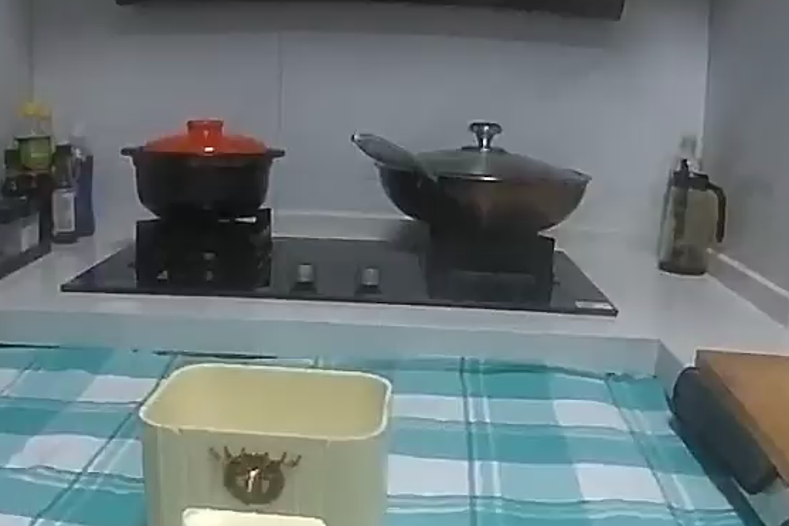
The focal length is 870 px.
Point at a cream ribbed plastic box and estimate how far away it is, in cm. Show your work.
Position in the image: (262, 468)
Edges: (145, 476), (386, 490)
Apparent size = sqrt((386 - 145)^2 + (490 - 476)^2) = 241 px
Actual size ≈ 15.7 cm
Depth = focal length * actual size / apparent size = 870 * 15.7 / 241 = 56.7 cm
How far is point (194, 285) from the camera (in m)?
1.17
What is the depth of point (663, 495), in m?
0.75
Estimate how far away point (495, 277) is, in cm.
125.4
